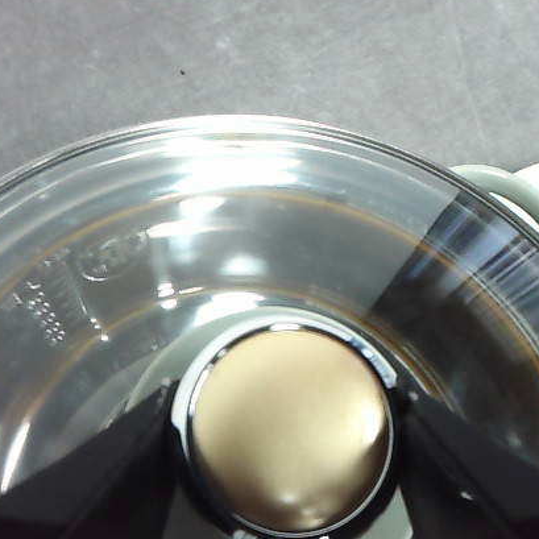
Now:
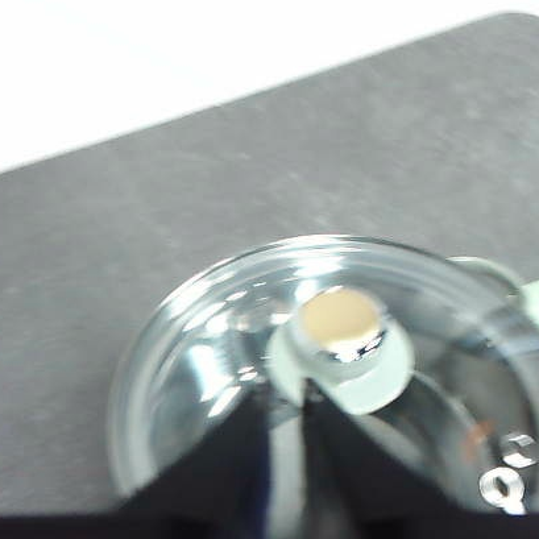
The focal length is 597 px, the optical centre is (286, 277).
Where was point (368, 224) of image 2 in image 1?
[294, 56]
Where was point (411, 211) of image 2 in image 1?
[355, 39]
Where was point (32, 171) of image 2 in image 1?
out of view
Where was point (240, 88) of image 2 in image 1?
out of view
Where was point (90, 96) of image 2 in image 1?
out of view
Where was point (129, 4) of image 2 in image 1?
out of view
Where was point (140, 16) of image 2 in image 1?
out of view
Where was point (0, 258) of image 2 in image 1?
out of view
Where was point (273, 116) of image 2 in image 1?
out of view
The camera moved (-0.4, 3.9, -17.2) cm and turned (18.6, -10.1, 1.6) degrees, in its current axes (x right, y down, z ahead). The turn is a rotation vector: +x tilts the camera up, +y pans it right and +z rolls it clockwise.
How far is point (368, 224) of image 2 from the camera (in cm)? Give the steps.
Same point in image 1: (294, 56)
Lens distortion: small
Without the rotation = (294, 56) rotated by (-18.6, 10.1, -1.6) degrees = (394, 256)
Shift in y = 256 - 224 = 32 px
Pixels from centre = 256 - 277 = -21 px
Depth = (focal length * move down - pixels from centre * move ahead) / shift = (597 * 3.9 - (-21) * (-17.2)) / 32 = (2328.3 - 361.2) / 32 = 1967.1 / 32 = 61.5 cm
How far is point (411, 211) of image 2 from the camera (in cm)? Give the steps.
Same point in image 1: (355, 39)
Lens distortion: small
Without the rotation = (355, 39) rotated by (-18.6, 10.1, -1.6) degrees = (453, 237)
Shift in x = 453 - 411 = 42 px
Pixels from centre = 453 - 286 = 167 px
Depth = (focal length * move right - pixels from centre * move ahead) / shift = (597 * (-0.4) - 167 * (-17.2)) / 42 = (-238.8 - (-2872.4)) / 42 = 2633.6 / 42 = 62.7 cm
